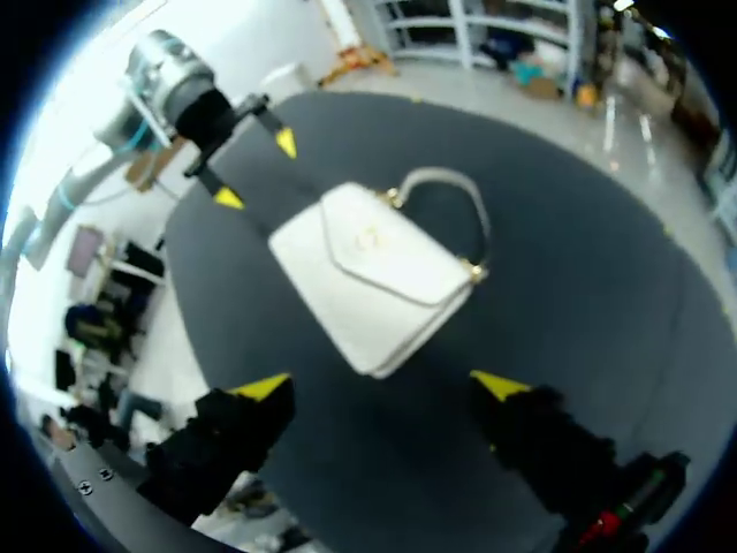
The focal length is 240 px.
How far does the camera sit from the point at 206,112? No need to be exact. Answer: 7 in.
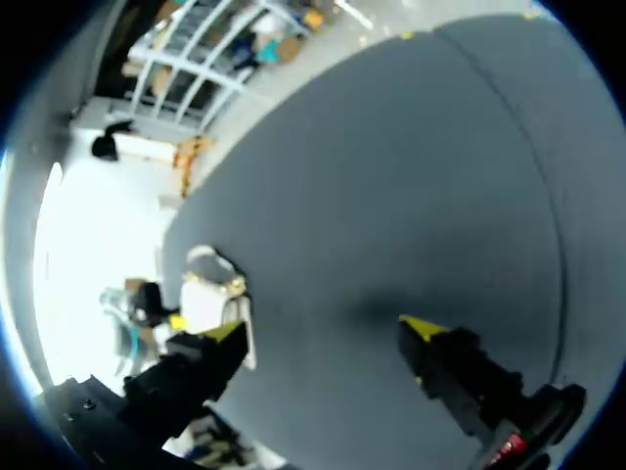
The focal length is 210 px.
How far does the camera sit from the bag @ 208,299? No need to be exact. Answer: 12 in.
